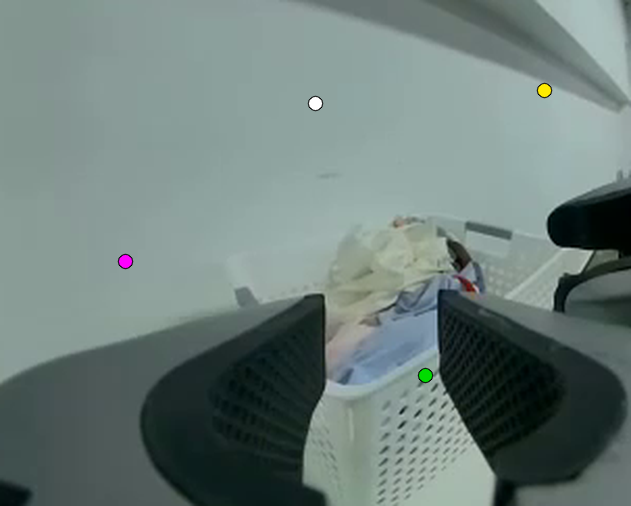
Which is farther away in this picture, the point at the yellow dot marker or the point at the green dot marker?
the point at the yellow dot marker

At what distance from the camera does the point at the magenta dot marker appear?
approximately 38.5 cm

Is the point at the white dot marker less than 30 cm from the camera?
nope

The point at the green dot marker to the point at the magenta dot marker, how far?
approximately 35.9 cm

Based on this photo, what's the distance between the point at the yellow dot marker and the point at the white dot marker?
approximately 111.0 cm

